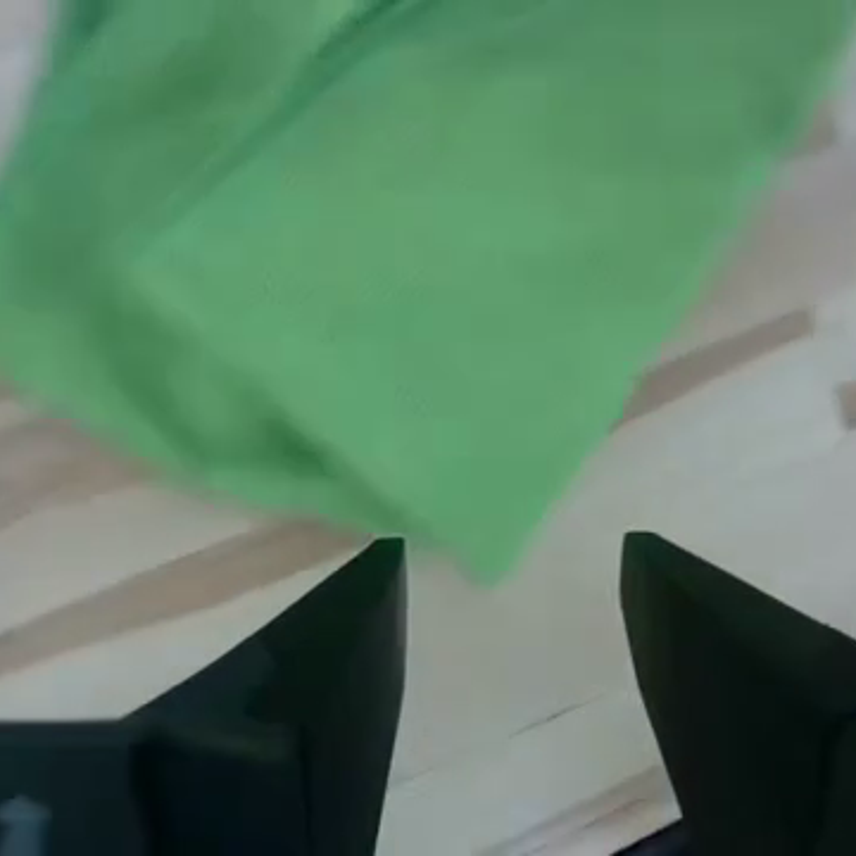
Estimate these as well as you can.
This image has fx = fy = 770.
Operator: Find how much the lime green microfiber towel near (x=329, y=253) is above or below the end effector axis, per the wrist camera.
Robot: 3.2 centimetres up
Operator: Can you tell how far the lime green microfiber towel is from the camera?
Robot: approx. 19.7 centimetres
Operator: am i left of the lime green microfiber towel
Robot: nope
